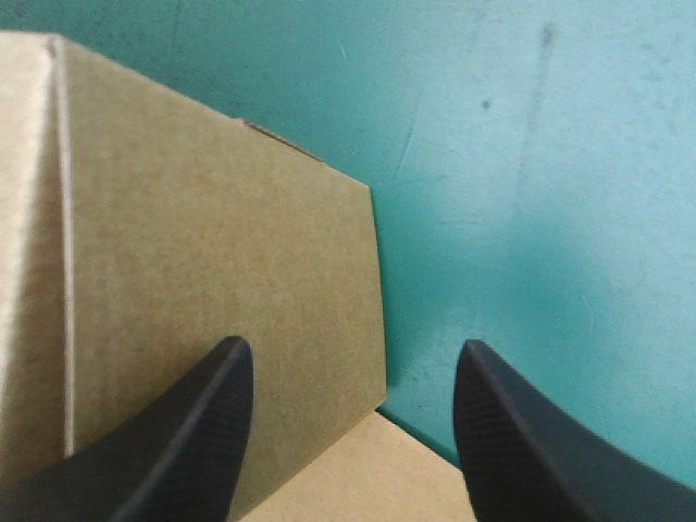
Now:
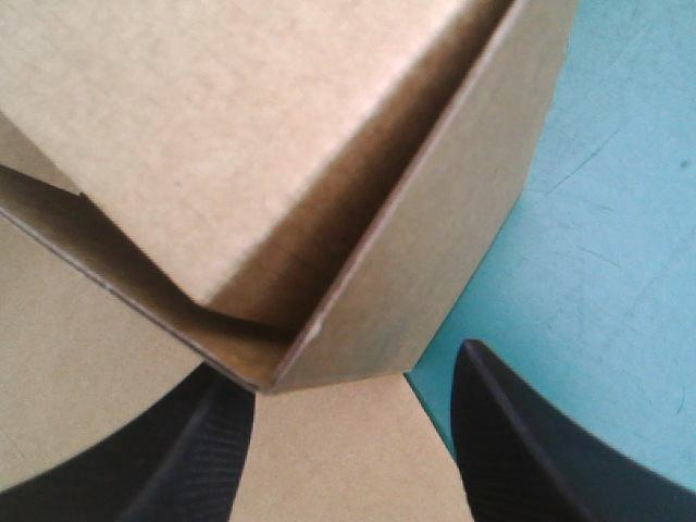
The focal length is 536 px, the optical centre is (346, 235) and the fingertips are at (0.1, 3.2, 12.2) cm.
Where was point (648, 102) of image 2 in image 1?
[431, 65]
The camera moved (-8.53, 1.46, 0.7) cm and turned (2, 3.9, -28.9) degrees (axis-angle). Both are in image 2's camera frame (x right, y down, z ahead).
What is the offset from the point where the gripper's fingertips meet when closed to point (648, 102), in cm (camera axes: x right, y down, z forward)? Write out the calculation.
Same point in image 1: (431, 65)
Lens distortion: small
Without the rotation = (431, 65) rotated by (-2, -3.9, 28.9) degrees = (460, 138)
Shift in x = 460 − 648 = -188 px
Pixels from centre = 460 − 346 = 114 px
Depth = (focal length × move right − pixels from centre × move ahead) ÷ shift = (536 × (-8.53) − 114 × 0.7) ÷ (-188) = (-4572.08 − 79.8) ÷ (-188) = -4651.88 ÷ (-188) = 24.7 cm
Right of the camera ≈ 13.7 cm
Down from the camera ≈ -6.1 cm
Offset = (right, down, depth) − fingertips = (13.7, -6.1, 24.7) − (0.1, 3.2, 12.2) = (13.6, -9.3, 12.5) cm
Between the fingers? no
